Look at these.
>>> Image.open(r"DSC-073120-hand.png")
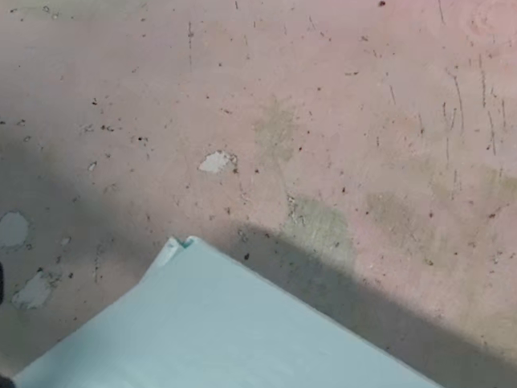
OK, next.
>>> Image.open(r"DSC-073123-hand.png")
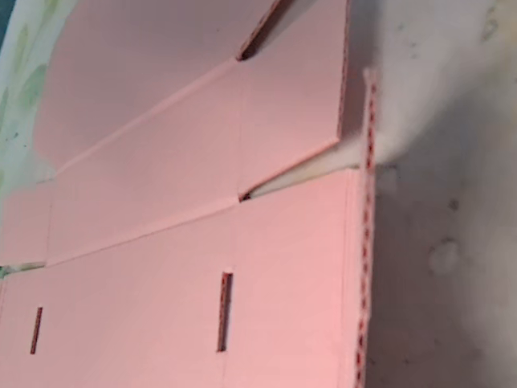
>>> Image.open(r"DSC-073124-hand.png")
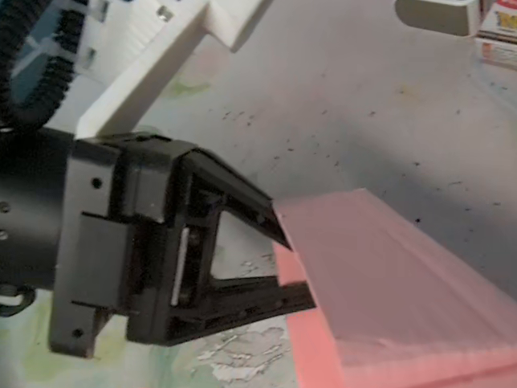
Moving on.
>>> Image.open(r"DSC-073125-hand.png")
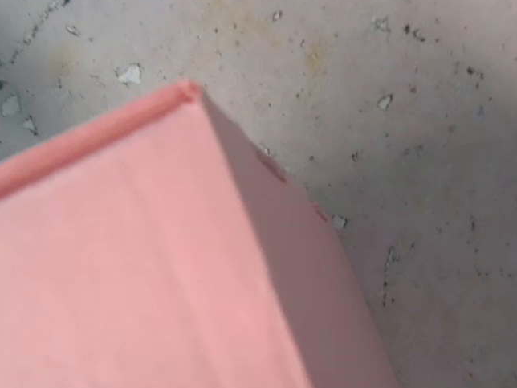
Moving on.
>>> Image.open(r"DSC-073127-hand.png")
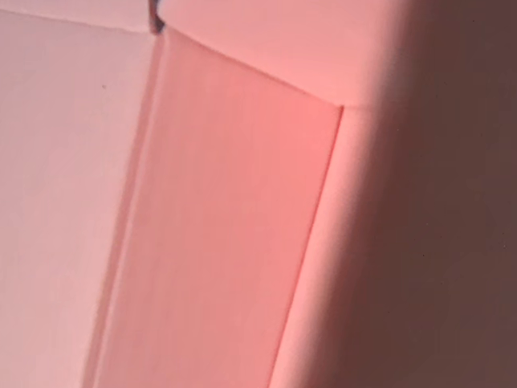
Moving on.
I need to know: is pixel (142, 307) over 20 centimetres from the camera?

no

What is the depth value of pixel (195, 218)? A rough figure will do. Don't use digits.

ten centimetres

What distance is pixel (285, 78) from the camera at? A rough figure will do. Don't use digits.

nine centimetres

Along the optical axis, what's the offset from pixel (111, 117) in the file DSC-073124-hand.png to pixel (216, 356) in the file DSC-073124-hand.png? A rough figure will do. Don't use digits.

fifteen centimetres

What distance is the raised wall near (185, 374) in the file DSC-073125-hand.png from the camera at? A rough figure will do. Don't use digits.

six centimetres

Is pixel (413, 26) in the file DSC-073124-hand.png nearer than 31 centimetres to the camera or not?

no

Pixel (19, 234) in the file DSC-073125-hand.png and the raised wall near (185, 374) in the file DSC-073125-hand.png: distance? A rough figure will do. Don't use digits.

three centimetres

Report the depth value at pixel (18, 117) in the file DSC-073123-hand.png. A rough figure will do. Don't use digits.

thirty-nine centimetres

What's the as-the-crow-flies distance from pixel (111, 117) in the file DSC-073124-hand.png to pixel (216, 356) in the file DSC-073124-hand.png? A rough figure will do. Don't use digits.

nineteen centimetres

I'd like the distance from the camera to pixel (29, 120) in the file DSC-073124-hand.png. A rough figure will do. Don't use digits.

twenty-one centimetres

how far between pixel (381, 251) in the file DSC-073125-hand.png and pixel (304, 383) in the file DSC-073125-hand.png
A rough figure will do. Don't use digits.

ten centimetres

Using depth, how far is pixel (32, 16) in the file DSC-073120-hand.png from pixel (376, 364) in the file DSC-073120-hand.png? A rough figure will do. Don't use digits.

twenty-eight centimetres

